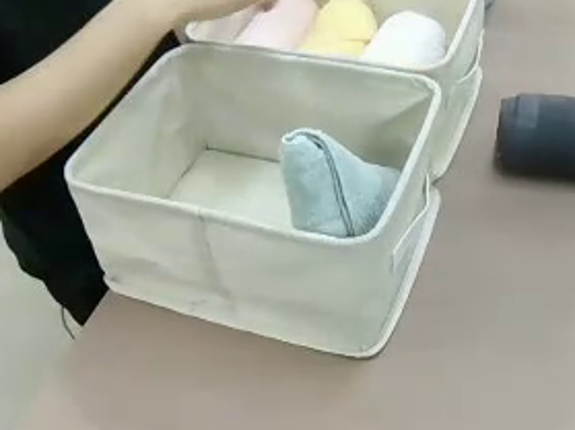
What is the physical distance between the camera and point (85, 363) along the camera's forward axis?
2.024 ft

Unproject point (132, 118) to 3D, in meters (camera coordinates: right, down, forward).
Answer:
(-0.144, -0.090, 0.681)

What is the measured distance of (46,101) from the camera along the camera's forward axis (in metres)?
0.578

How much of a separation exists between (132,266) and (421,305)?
264 millimetres

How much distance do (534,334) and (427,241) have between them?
138 millimetres

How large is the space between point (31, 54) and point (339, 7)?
0.356m

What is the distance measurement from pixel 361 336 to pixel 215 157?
0.279 m

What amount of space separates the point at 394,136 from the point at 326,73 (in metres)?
0.088

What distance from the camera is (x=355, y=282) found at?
54.9 cm

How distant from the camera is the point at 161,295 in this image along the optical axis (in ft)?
2.145

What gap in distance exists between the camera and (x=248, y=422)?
58.2cm

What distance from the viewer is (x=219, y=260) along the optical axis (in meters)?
0.585

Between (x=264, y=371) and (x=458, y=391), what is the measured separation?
16.5cm

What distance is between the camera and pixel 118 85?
0.600 meters

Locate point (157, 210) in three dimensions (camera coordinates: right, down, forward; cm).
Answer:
(-10.0, -0.3, 56.9)

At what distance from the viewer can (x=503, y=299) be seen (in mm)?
686

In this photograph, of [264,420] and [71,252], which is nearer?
[264,420]

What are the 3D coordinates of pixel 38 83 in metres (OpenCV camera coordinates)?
(-0.203, -0.108, 0.580)

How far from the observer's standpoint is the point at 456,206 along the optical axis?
30.69 inches

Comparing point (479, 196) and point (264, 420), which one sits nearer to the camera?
point (264, 420)
